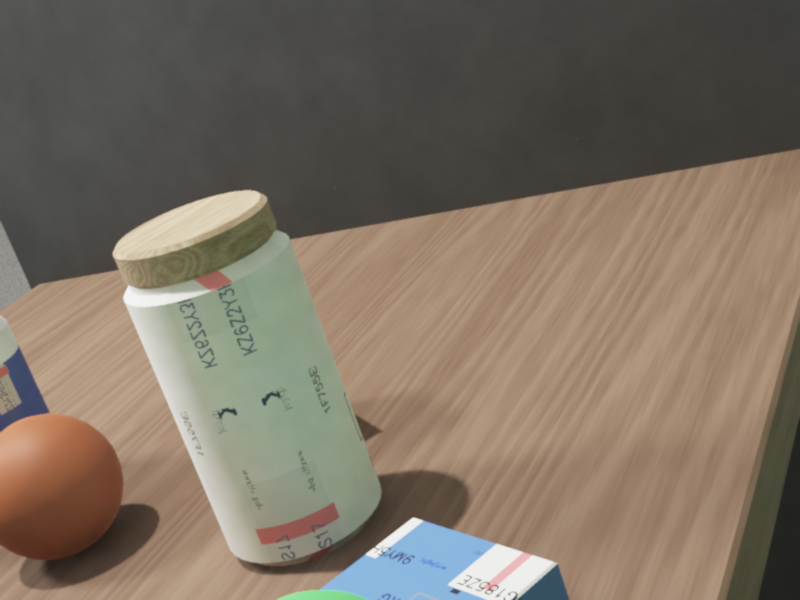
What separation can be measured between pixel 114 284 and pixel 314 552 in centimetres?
55.9

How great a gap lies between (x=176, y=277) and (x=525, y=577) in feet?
0.550

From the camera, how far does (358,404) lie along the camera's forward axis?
0.622 m

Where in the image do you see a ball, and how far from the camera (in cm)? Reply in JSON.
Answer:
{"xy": [56, 486], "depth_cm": 53.2}

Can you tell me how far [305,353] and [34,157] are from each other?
62.2 centimetres

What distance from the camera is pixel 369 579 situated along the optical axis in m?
0.412

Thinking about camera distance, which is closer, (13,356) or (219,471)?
(219,471)

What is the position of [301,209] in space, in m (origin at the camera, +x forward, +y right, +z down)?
(0.937, -0.075, -0.069)

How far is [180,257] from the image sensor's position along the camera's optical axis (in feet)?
1.464

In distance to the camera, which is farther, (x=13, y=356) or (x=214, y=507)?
(x=13, y=356)

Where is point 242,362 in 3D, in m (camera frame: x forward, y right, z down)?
(0.459, -0.059, 0.023)

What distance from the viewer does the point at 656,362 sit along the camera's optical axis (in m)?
0.560

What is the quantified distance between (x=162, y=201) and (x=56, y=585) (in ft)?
1.605

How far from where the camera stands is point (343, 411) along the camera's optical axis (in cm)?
49.2

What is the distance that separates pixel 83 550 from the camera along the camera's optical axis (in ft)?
1.862

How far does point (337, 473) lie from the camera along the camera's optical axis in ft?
1.594

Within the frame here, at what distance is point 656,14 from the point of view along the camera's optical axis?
0.768 meters

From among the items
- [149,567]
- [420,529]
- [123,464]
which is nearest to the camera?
[420,529]
